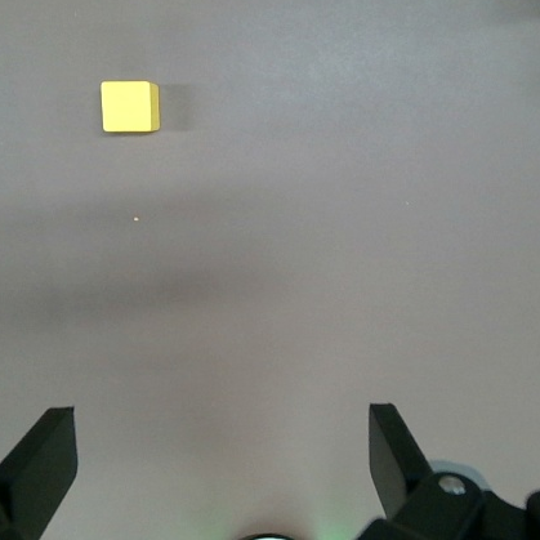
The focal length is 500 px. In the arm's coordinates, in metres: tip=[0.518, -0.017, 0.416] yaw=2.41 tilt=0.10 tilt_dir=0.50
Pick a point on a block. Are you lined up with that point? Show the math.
Block: pixel (130, 105)
Going straight down, the gripper lands at: (254, 209)
Gap right in the image ≈ -0.118 m
Gap up in the image ≈ 0.115 m
Image right, in the arm's axes = (cos(yaw), sin(yaw)) = (cos(2.41), sin(2.41)) = (-0.744, 0.668)
Image up, in the arm's axes = (-sin(yaw), cos(yaw)) = (-0.668, -0.744)
Move = gap right · image right + gap up · image up = -0.118 · (-0.744, 0.668) + 0.115 · (-0.668, -0.744) = (0.011, -0.164) m
New position = tip + move = (0.518, -0.017) + (0.011, -0.164) = (0.529, -0.181) m
Length of the move = √(0.011² + (-0.164)²) = 0.164 m
Lined up (within 0.02 m)? 0.164 ≥ 0.02, so no
